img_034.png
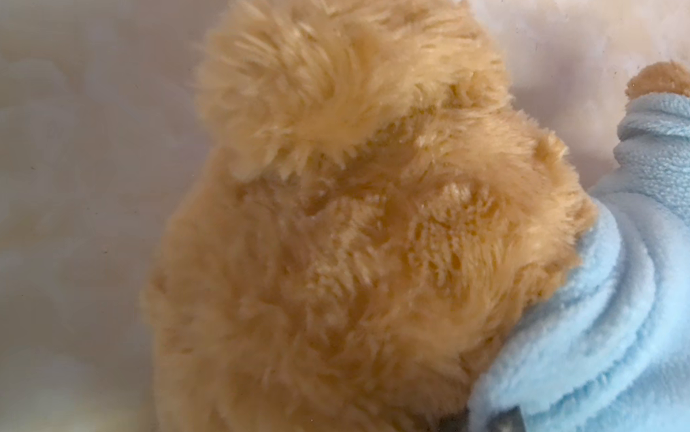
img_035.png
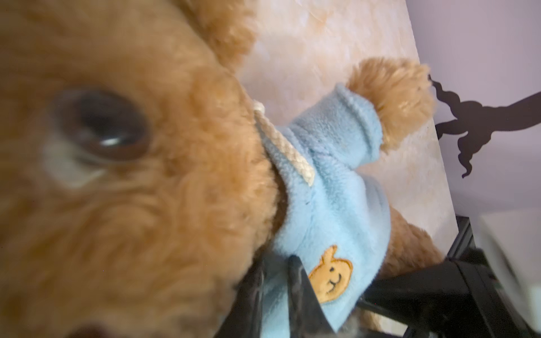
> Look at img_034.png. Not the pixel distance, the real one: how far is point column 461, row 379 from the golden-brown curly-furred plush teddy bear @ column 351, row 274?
~29 millimeters
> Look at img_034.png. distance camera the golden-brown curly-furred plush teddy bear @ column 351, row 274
~93 millimeters
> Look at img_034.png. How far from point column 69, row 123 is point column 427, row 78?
~117 millimeters
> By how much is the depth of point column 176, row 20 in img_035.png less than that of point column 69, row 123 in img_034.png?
86 millimeters
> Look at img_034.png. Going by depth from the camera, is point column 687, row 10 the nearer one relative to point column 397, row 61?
No
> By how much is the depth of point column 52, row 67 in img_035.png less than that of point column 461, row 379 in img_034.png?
38 millimeters
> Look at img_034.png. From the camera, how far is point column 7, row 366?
~155 millimeters
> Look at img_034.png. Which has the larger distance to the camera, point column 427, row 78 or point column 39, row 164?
Point column 39, row 164
